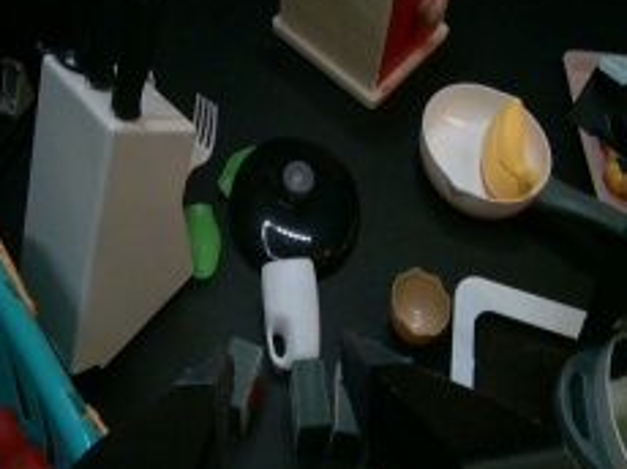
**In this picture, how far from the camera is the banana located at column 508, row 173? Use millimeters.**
372

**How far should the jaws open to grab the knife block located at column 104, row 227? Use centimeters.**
9.8

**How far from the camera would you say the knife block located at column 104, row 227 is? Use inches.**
9.6

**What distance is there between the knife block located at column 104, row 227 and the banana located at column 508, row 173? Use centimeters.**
33.1

